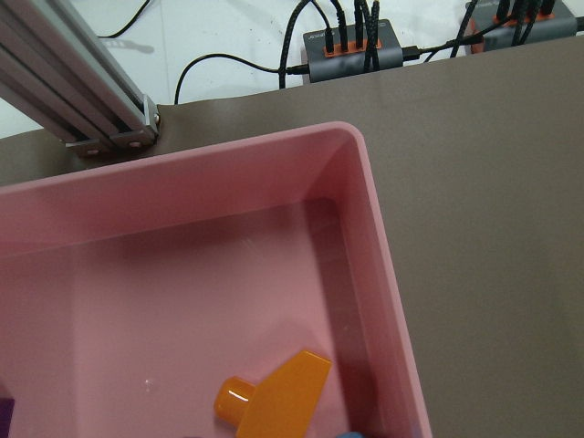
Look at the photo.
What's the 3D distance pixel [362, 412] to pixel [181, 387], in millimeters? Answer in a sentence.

Pixel [362, 412] and pixel [181, 387] sit about 124 mm from each other.

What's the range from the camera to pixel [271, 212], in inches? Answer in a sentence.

Pixel [271, 212] lies at roughly 12.5 in from the camera.

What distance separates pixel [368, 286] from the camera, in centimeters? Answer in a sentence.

Along the camera's viewing axis, pixel [368, 286] is 25.9 cm out.

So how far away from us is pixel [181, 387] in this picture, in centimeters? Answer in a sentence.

The distance from the camera to pixel [181, 387] is 29.1 cm.

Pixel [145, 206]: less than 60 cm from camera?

yes

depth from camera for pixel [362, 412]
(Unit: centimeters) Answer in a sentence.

From the viewpoint of this photo, pixel [362, 412] is 28.0 cm away.

